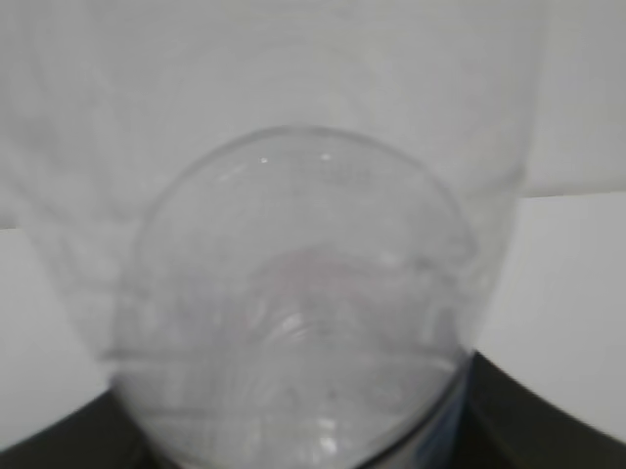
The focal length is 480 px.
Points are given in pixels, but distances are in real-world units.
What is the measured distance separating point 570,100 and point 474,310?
0.21m

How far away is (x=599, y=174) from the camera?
1.457 ft

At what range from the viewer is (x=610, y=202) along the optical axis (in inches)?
16.74

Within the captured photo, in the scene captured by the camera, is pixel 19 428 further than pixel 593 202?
No

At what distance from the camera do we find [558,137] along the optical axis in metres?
0.43

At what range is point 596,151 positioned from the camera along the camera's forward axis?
0.43 metres

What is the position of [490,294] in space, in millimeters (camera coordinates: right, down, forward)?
(124, 55, 340)

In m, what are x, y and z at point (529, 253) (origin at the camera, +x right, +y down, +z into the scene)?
(0.167, 0.029, 0.375)

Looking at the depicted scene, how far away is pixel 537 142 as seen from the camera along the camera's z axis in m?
0.43

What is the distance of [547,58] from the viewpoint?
1.275 feet

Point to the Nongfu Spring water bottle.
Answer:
[293,303]

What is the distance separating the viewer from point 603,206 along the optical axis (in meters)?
0.42

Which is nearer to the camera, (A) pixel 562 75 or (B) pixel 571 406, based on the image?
(B) pixel 571 406

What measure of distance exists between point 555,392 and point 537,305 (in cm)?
7.2

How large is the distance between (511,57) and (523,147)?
84 millimetres

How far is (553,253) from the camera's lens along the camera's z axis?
373 mm

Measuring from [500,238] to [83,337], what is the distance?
322 millimetres

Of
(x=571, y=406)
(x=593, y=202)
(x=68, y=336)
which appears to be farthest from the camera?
(x=593, y=202)
